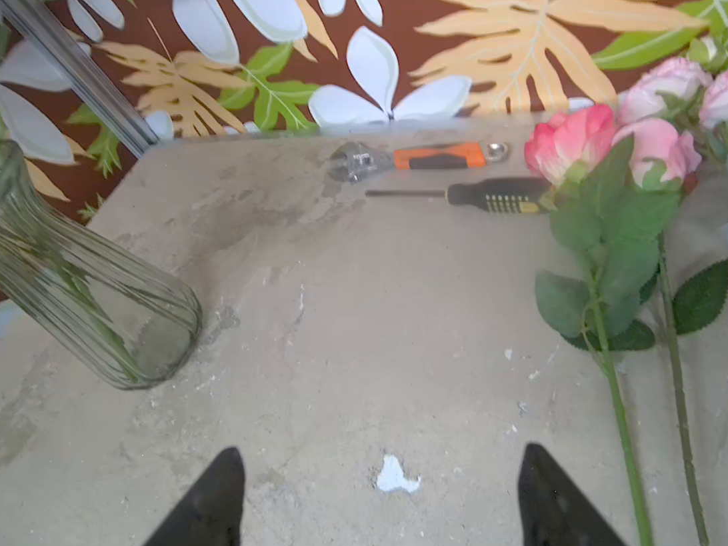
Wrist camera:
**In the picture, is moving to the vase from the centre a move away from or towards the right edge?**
Away from.

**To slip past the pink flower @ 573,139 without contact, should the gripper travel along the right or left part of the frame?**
Left.

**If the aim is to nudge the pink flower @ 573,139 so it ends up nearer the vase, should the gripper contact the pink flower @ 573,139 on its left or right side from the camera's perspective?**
Right.

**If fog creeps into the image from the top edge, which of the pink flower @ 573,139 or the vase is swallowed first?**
The pink flower.

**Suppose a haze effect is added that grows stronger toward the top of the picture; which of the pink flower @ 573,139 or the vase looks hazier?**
The pink flower.

